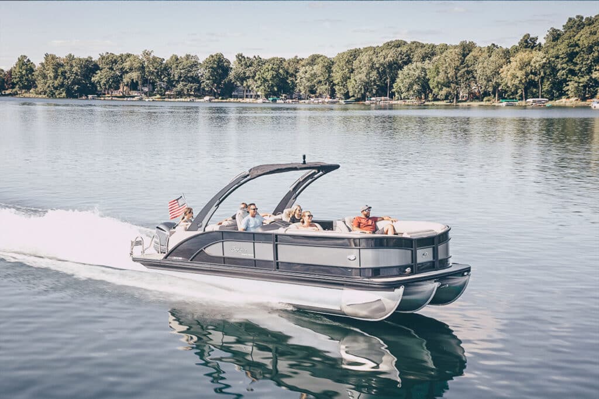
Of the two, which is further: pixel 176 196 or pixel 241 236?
pixel 176 196

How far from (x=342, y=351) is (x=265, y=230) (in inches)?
137

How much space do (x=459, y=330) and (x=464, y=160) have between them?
108 ft

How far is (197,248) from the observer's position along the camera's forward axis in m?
16.1

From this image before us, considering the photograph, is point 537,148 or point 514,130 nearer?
point 537,148

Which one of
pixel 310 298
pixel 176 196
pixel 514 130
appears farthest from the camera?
pixel 514 130

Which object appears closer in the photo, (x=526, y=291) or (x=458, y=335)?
(x=458, y=335)

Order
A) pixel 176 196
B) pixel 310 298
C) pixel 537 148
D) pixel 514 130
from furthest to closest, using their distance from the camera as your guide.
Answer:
1. pixel 514 130
2. pixel 537 148
3. pixel 176 196
4. pixel 310 298

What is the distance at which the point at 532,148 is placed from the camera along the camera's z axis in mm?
54062

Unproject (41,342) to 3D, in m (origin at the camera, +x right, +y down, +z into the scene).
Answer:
(-5.03, 2.79, 13.32)

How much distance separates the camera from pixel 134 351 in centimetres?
1296

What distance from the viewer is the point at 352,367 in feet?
41.4

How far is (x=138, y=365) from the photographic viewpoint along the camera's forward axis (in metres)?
12.3

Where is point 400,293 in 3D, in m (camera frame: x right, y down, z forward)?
(2.03, 1.89, 13.70)

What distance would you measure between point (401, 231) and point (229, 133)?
59.0 meters

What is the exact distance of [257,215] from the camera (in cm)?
1595

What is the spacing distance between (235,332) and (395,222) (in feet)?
13.8

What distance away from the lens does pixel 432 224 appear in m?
14.9

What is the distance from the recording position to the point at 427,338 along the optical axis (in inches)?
549

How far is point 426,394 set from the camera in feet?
37.8

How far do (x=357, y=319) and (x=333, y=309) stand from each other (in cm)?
65

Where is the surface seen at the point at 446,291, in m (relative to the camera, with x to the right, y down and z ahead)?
(3.14, 1.97, 14.65)

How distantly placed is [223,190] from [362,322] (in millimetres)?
4380
